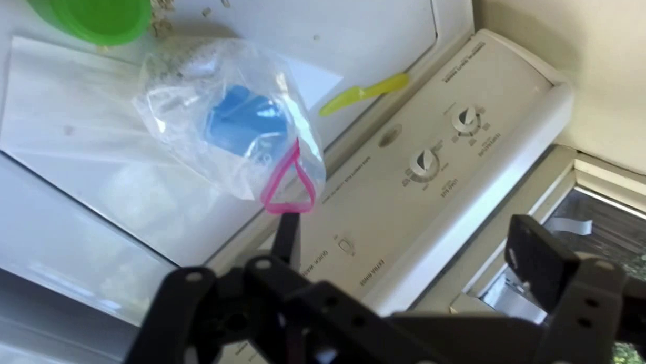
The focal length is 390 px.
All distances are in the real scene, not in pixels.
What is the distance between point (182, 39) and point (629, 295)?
0.366 metres

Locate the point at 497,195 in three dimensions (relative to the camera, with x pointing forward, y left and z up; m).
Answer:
(0.559, -0.256, -0.020)

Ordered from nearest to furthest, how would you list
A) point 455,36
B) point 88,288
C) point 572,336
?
1. point 572,336
2. point 88,288
3. point 455,36

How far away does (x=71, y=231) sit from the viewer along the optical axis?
1.269 feet

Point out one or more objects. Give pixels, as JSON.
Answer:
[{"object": "blue cup", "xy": [248, 123]}]

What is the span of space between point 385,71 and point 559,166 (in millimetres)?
432

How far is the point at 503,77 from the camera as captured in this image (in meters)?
0.594

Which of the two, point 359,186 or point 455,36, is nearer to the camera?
point 359,186

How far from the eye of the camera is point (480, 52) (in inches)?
23.98

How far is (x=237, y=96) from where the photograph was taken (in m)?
0.366

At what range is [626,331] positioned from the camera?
0.113 meters

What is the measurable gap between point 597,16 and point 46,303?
83.2cm

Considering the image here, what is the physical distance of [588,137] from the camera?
71.1 cm

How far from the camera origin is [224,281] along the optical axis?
0.113 meters

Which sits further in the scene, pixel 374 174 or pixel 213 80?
pixel 374 174

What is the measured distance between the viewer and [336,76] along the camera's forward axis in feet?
1.659

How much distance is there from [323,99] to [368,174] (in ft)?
0.410

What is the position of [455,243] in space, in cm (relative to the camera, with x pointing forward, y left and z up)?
(54.1, -18.7, -8.6)
